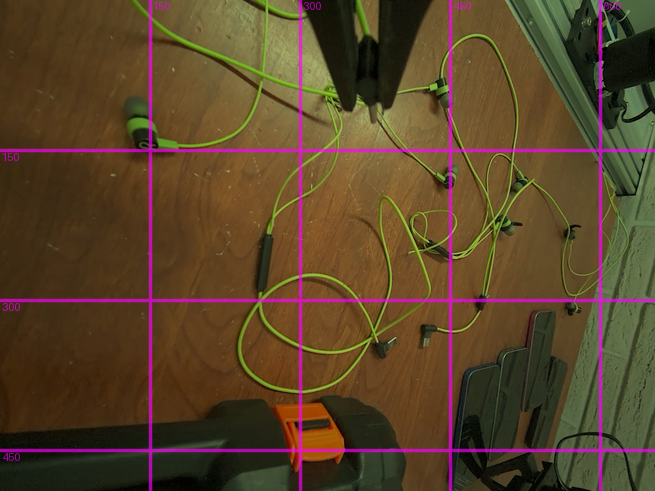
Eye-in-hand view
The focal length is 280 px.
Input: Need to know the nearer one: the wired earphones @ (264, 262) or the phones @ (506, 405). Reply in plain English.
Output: Of the wired earphones @ (264, 262) and the phones @ (506, 405), the one in front from the camera's view is the wired earphones.
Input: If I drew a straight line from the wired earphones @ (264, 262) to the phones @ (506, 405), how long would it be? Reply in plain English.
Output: The phones @ (506, 405) lies at a distance from the wired earphones @ (264, 262) of about 379mm.
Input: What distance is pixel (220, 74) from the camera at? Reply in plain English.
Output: Pixel (220, 74) is at a depth of 175mm.
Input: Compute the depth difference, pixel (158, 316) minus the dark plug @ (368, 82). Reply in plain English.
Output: With the dark plug @ (368, 82) set to zero depth, pixel (158, 316) sits at 96mm.
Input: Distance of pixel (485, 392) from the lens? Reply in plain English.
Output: Pixel (485, 392) lies at roughly 319mm from the camera.
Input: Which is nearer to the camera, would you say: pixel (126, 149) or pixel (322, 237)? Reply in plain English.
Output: Between pixel (126, 149) and pixel (322, 237), the one closer to the camera is pixel (126, 149).
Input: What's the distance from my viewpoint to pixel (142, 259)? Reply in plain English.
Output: Looking through the camera, pixel (142, 259) is about 169mm away.
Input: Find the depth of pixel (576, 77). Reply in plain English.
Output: The camera is separated from pixel (576, 77) by 337mm.
